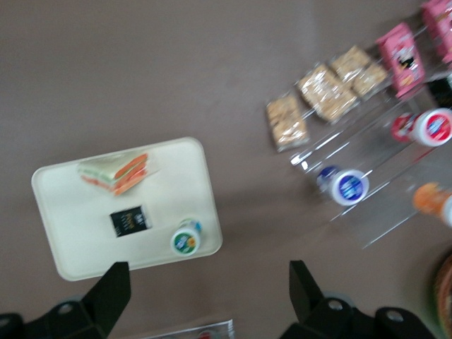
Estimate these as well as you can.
How much does the tray seen at (71, 233) measure along its longest side?
=> The physical length of the tray seen at (71, 233) comes to roughly 38.7 cm.
Could you tell me the width of the tray seen at (71, 233)?
=> The estimated width of the tray seen at (71, 233) is 26.9 cm.
